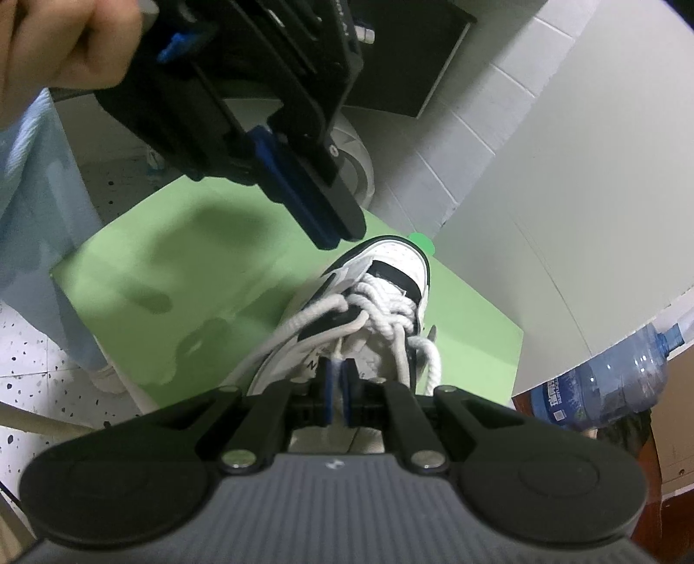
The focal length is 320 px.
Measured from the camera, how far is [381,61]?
0.34 meters

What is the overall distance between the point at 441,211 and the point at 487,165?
11.4cm

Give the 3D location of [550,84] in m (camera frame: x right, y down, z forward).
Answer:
(0.259, -0.245, 0.261)

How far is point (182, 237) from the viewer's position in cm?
29.2

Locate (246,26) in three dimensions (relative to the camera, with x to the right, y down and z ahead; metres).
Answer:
(-0.028, -0.083, 0.074)

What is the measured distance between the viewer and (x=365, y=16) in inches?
10.84

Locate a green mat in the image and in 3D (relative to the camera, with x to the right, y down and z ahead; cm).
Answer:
(174, 260), at (-15.0, -2.6, 27.6)

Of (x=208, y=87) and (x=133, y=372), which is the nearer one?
(x=208, y=87)

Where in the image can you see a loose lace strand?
[278,334]

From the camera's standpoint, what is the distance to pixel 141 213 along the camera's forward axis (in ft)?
0.96

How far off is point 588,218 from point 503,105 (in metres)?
0.19

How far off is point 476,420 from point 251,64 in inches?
5.03

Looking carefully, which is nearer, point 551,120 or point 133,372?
point 133,372

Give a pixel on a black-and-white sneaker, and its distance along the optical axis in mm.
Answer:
(391, 269), 233 mm

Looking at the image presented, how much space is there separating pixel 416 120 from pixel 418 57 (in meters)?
0.14

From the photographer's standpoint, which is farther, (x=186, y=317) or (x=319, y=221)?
(x=186, y=317)

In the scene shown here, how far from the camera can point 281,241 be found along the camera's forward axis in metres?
0.33

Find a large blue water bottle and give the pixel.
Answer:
(607, 382)

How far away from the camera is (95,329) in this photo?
0.22m

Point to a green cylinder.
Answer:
[421,241]

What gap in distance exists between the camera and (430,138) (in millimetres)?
465

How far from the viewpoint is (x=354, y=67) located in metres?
0.08
